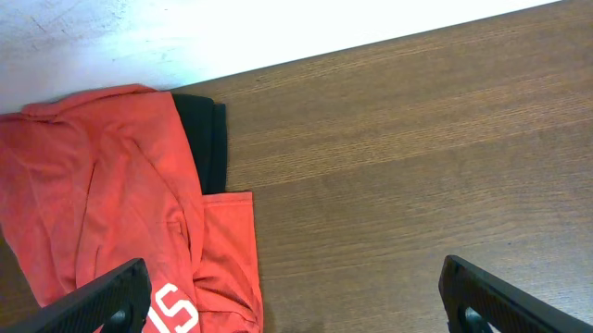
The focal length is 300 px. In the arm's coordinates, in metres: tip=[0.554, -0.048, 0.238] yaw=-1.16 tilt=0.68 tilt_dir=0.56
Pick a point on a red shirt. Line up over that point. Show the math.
Red shirt: pixel (102, 203)
Spot straight below the gripper: (322, 245)
Gap right in the image ≈ -0.245 m
Gap up in the image ≈ 0.043 m
Image right, in the arm's axes = (cos(yaw), sin(yaw)) = (cos(-1.16), sin(-1.16)) = (0.399, -0.917)
Image up, in the arm's axes = (-sin(yaw), cos(yaw)) = (0.917, 0.399)
Move = gap right × image right + gap up × image up = -0.245 × (0.399, -0.917) + 0.043 × (0.917, 0.399) = (-0.058, 0.242) m
New position = tip + move = (0.554, -0.048) + (-0.058, 0.242) = (0.496, 0.194) m
Length of the move = √((-0.058)² + 0.242²) = 0.249 m
Lined up before the move (within 0.02 m)? 0.249 ≥ 0.02, so no
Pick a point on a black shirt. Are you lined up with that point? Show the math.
Black shirt: pixel (206, 129)
Spot straight below the gripper: (322, 245)
Gap right in the image ≈ -0.137 m
Gap up in the image ≈ 0.133 m
Image right, in the arm's axes = (cos(yaw), sin(yaw)) = (cos(-1.16), sin(-1.16)) = (0.399, -0.917)
Image up, in the arm's axes = (-sin(yaw), cos(yaw)) = (0.917, 0.399)
Move = gap right × image right + gap up × image up = -0.137 × (0.399, -0.917) + 0.133 × (0.917, 0.399) = (0.067, 0.179) m
New position = tip + move = (0.554, -0.048) + (0.067, 0.179) = (0.621, 0.131) m
Length of the move = √(0.067² + 0.179²) = 0.191 m
Lined up (within 0.02 m)? 0.191 ≥ 0.02, so no
